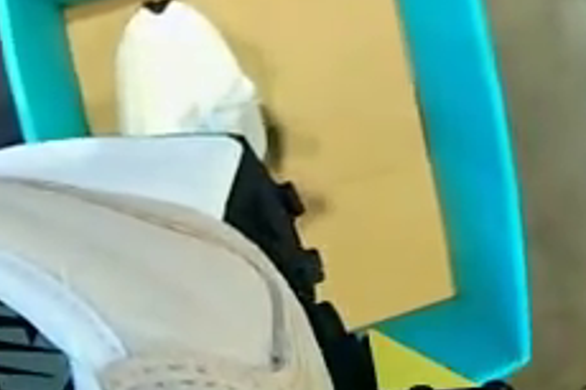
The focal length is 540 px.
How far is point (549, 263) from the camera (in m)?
1.472
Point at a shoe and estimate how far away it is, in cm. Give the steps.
Pixel: (182, 85)
Opposite edges: (118, 61), (256, 86)
Size in the image = √((256 - 118)² + (86 - 61)²) = 140 px
Physical size ≈ 10.3 cm
Distance = focal length × physical size / size in the image = 540 × 10.3 / 140 = 39.7 cm
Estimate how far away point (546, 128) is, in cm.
140.7
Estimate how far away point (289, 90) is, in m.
0.455
